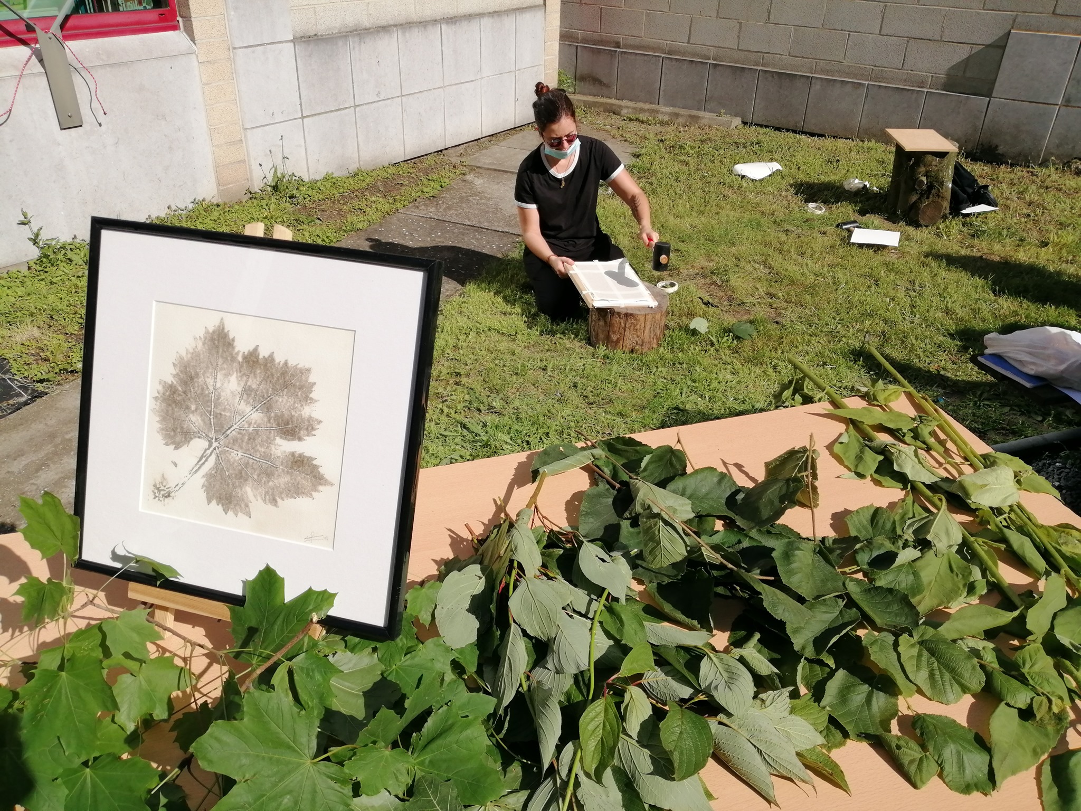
Give the 3D distance separating the framed artwork at pixel 254,415 and the leaf print artwork at pixel 246,423. (Unit: cm)
Answer:
2
Tell me the distance from the viewpoint to the black picture frame. (Unit: cm)
Answer:
170
Measure the straight-line distance from the black picture frame at pixel 412,418 to the kneeling woman at pixel 569,204. (Unit: cm)
Answer:
339
